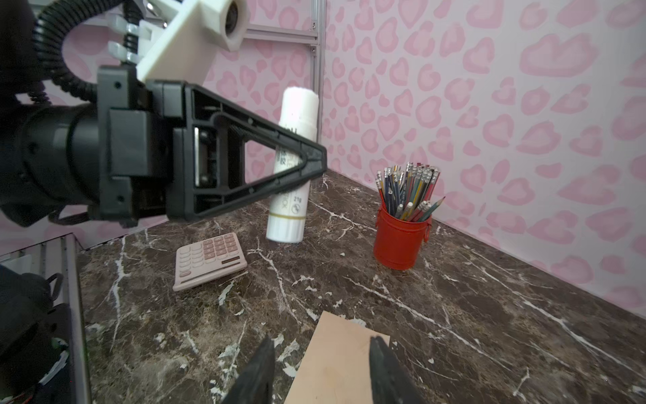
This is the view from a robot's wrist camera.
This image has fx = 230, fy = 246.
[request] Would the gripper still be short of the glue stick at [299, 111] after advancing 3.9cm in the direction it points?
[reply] yes
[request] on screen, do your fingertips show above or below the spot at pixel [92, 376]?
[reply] above
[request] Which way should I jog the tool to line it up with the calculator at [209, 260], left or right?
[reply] left
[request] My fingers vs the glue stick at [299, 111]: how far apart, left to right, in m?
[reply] left: 0.012m
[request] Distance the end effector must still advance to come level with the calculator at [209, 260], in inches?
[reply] 11.1in
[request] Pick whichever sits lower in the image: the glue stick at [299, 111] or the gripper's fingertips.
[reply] the gripper's fingertips
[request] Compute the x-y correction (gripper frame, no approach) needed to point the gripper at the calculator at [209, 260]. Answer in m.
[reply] left: 0.209m, then down: 0.200m
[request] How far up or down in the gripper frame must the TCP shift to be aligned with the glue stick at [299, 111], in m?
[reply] up: 0.071m
